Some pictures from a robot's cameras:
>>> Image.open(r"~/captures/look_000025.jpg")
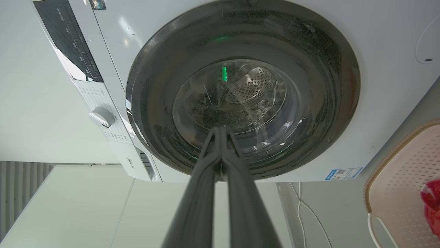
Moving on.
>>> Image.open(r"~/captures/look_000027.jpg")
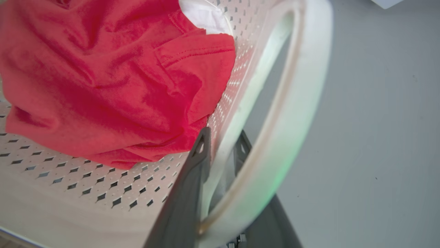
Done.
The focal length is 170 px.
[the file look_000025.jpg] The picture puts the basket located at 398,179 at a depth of 38.8 cm.
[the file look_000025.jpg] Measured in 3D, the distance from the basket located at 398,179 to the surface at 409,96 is 20.2 cm.
